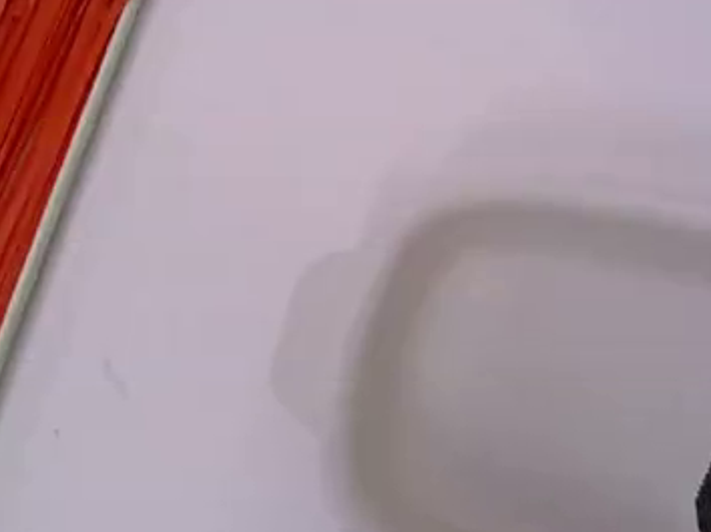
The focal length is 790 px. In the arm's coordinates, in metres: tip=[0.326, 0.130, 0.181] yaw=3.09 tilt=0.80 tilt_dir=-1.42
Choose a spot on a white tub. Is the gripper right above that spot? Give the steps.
White tub: at (627, 392)
Spot straight below the gripper: (449, 470)
Gap right in the picture ~ 0.067 m
Gap up in the picture ~ 0.027 m
Picture right, in the arm's axes = (cos(yaw), sin(yaw)) = (cos(3.09), sin(3.09)) = (-0.999, 0.052)
Picture up, in the arm's axes = (-sin(yaw), cos(yaw)) = (-0.052, -0.999)
Move = gap right * picture right + gap up * picture up = 0.067 * (-0.999, 0.052) + 0.027 * (-0.052, -0.999) = (-0.068, -0.023) m
Goal = tip + move = (0.326, 0.130) + (-0.068, -0.023) = (0.258, 0.107) m
Distance to move = sqrt((-0.068)**2 + (-0.023)**2) = 0.072 m
Lined up (within 0.02 m)? 0.072 >= 0.02, so no
